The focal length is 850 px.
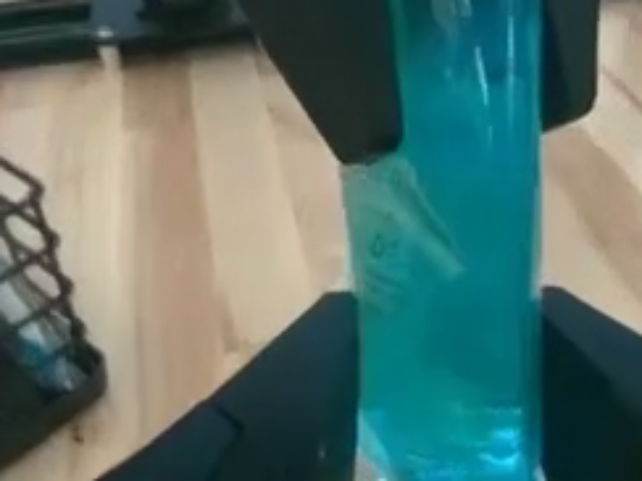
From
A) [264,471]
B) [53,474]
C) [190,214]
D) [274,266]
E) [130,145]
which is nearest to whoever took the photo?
[264,471]

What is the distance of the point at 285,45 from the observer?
0.091 metres

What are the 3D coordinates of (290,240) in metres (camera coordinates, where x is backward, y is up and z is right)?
(-0.421, 0.001, -0.014)

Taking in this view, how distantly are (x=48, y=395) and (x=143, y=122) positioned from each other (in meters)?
0.228

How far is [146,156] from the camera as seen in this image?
19.23 inches

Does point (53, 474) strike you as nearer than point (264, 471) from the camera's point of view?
No

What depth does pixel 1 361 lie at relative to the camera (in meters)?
0.317

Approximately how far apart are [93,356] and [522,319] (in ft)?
0.892

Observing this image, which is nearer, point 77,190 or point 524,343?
point 524,343

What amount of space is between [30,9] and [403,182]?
0.589 metres

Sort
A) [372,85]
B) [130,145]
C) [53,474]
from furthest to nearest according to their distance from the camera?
[130,145] → [53,474] → [372,85]

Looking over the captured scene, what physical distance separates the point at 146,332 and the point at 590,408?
31.3 cm

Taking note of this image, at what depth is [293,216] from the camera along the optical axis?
0.436m

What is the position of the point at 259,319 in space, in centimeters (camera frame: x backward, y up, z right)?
(-38.0, -3.4, -2.6)

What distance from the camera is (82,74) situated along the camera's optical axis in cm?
56.8

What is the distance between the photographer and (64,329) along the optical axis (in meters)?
0.329

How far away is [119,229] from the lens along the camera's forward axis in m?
0.437

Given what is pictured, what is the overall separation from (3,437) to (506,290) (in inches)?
10.70

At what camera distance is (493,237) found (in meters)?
0.090

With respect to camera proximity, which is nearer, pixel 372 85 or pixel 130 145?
pixel 372 85

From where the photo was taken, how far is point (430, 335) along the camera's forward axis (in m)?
0.095

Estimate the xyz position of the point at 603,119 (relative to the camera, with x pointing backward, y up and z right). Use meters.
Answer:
(-0.489, 0.071, 0.167)
